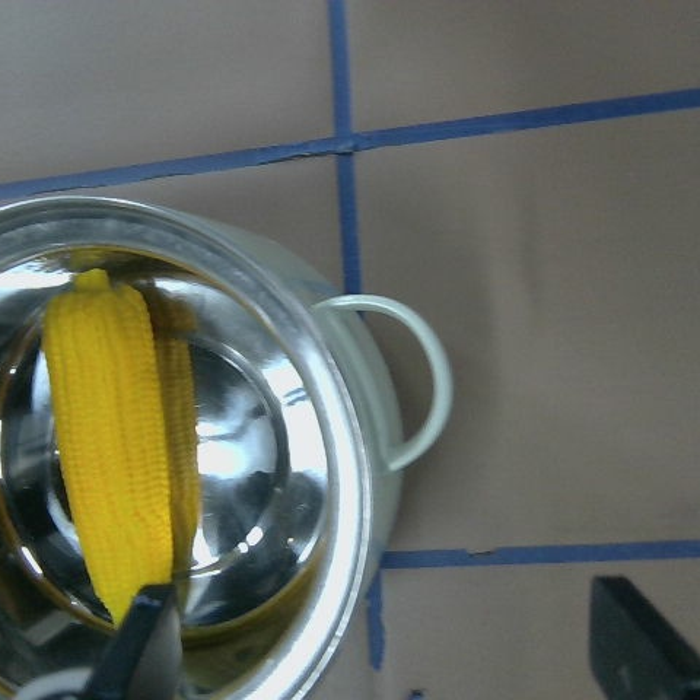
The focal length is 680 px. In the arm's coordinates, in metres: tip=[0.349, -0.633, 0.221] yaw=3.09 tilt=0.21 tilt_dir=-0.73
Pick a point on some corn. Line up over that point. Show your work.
Corn: pixel (124, 458)
Where the gripper would land: (423, 464)
Error right in the image ≈ -0.133 m
Error up in the image ≈ 0.015 m
Image right, in the arm's axes = (cos(yaw), sin(yaw)) = (cos(3.09), sin(3.09)) = (-0.999, 0.052)
Image up, in the arm's axes = (-sin(yaw), cos(yaw)) = (-0.052, -0.999)
Move = error right × image right + error up × image up = -0.133 × (-0.999, 0.052) + 0.015 × (-0.052, -0.999) = (0.132, -0.022) m
Goal = tip + move = (0.349, -0.633) + (0.132, -0.022) = (0.481, -0.655) m
Distance to move = √(0.132² + (-0.022)²) = 0.134 m
Lined up already (within 0.02 m)? 0.134 ≥ 0.02, so no
